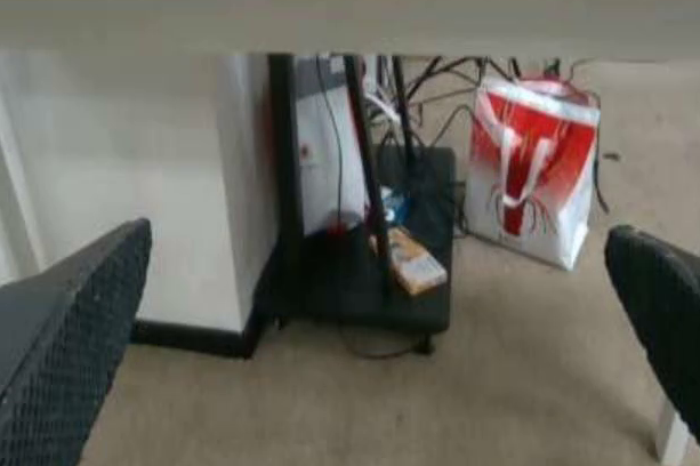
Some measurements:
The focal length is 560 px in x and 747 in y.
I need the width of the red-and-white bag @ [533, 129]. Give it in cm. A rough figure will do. About 28 centimetres
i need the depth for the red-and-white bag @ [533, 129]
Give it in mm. About 1261 millimetres
